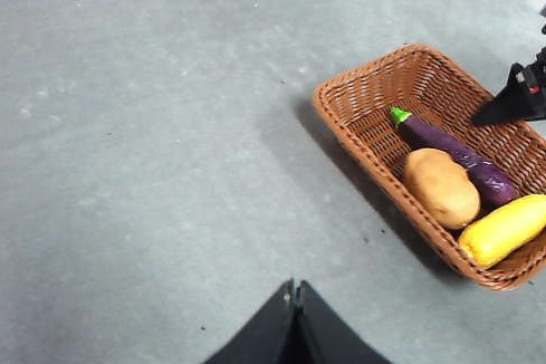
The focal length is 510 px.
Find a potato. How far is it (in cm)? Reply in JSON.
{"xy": [442, 189], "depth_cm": 50.7}
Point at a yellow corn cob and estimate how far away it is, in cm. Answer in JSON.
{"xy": [507, 229], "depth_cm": 49.5}
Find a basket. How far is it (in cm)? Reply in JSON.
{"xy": [371, 98], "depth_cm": 61.1}
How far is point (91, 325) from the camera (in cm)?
42.1
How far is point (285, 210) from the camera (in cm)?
53.2
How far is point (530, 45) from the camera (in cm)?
82.9
